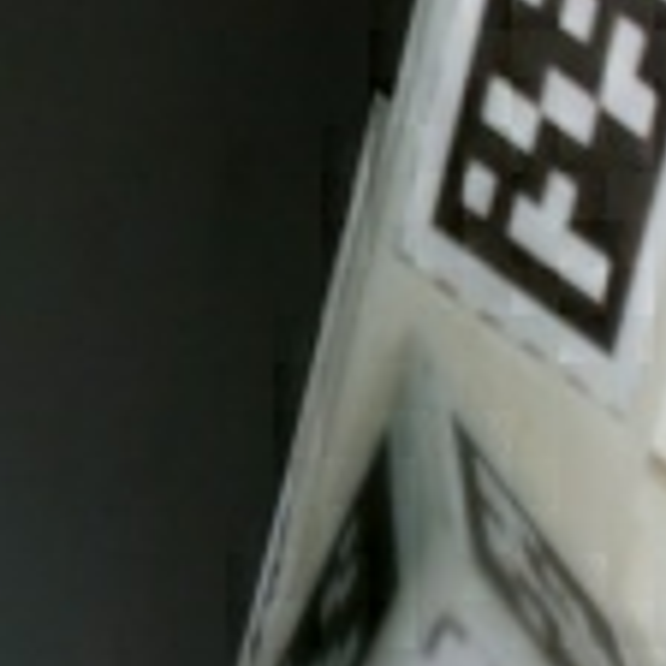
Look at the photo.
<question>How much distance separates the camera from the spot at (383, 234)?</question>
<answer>About 3.8in</answer>
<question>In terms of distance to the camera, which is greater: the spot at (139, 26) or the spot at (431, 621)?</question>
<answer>The spot at (139, 26)</answer>
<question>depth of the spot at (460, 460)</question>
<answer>About 3.2in</answer>
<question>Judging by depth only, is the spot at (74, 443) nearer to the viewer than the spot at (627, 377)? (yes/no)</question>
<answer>No</answer>
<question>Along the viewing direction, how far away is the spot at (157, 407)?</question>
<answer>About 8.1in</answer>
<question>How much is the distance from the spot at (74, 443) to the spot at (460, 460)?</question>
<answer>About 5.7in</answer>
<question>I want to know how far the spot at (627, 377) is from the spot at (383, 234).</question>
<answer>About 1.0in</answer>
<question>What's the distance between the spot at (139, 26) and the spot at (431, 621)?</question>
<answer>About 5.8in</answer>
